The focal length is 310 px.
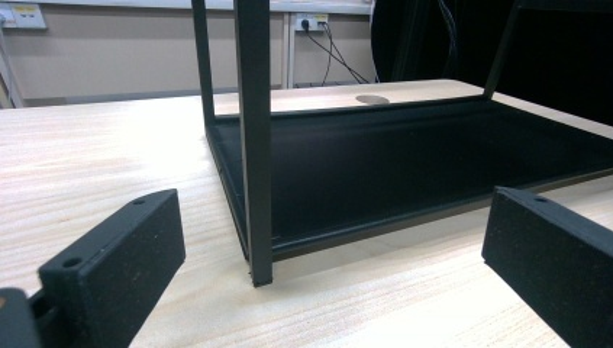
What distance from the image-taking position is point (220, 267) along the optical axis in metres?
0.185

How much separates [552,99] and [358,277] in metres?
1.156

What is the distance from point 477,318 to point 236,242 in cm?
14.5

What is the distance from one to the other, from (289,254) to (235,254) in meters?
0.034

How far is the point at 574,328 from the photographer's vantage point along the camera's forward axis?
6.9 centimetres

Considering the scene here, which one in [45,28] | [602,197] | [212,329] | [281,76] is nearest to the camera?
[212,329]

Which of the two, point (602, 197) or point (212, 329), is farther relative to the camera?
point (602, 197)

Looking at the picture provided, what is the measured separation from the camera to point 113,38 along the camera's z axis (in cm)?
122.3

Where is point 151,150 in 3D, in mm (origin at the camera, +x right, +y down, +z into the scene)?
(-160, -25, 322)

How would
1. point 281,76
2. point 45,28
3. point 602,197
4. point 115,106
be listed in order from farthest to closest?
point 281,76 → point 45,28 → point 115,106 → point 602,197

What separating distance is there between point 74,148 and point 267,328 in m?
0.293

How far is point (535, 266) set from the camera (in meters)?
0.078

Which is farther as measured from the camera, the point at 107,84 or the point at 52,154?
the point at 107,84

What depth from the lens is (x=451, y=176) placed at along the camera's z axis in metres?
0.272

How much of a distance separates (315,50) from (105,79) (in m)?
0.957

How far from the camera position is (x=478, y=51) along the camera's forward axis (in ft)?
4.035

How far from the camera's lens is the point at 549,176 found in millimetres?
280

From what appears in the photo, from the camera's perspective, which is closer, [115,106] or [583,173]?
[583,173]

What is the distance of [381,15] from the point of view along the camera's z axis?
1.419 meters

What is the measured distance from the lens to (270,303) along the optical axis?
16.4 cm

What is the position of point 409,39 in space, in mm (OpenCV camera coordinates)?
(451, -587, 1372)

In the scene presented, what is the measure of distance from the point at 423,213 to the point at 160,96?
144.2 cm

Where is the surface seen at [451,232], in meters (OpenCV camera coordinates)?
(0.104, 0.042, 0.225)
